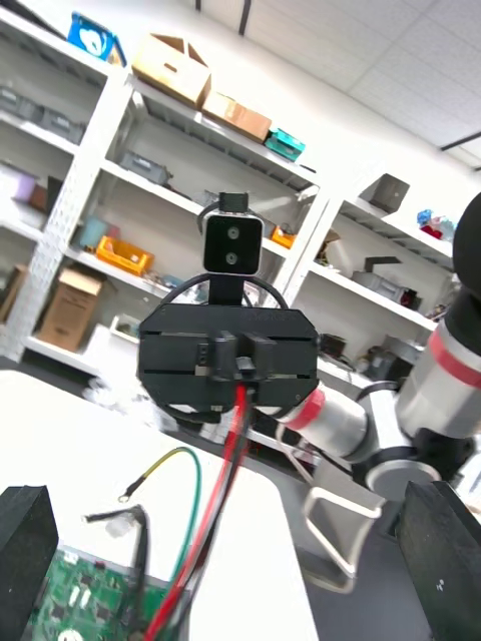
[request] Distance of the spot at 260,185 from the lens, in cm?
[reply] It's roughly 255.4cm from the lens.
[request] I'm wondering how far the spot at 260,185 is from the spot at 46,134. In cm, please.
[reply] Straight line: 127.1cm.
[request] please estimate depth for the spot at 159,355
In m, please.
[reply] It's roughly 0.253m from the lens.
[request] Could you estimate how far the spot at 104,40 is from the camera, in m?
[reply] It's 2.035m away.
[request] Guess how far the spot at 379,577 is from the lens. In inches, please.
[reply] Approximately 78.4in.
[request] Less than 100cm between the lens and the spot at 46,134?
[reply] No
